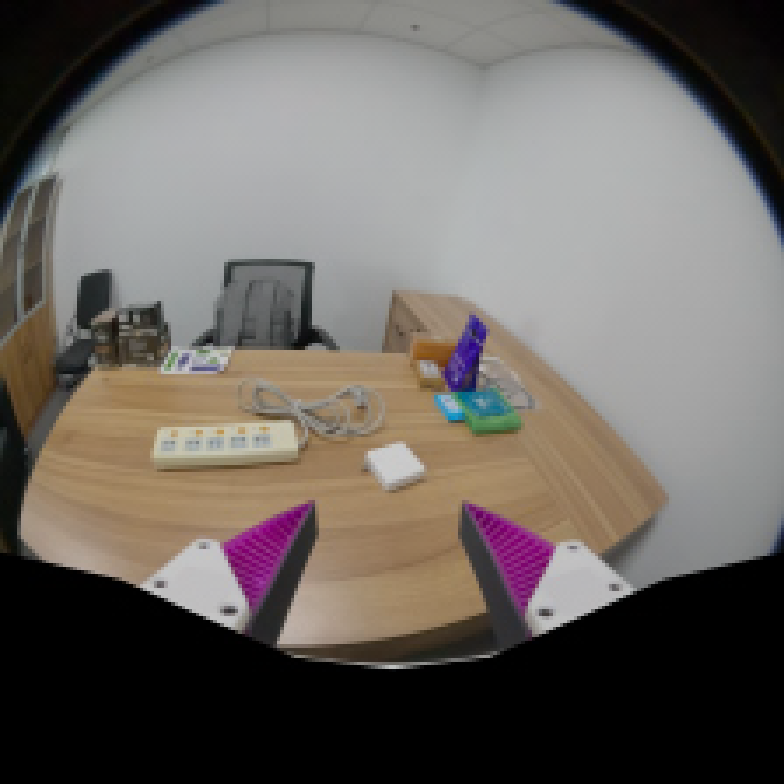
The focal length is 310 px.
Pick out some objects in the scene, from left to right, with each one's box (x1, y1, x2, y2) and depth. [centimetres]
white power strip: [150, 420, 298, 469], 46.9 cm
black office chair: [192, 259, 340, 350], 123.8 cm
gray backpack: [214, 280, 294, 350], 109.6 cm
white cable: [238, 378, 385, 448], 59.5 cm
wooden cabinet: [382, 290, 427, 354], 144.5 cm
small cardboard box: [410, 336, 458, 392], 86.6 cm
small blue packet: [434, 396, 466, 424], 70.0 cm
purple package: [444, 315, 486, 392], 76.6 cm
green packet: [452, 388, 522, 434], 69.1 cm

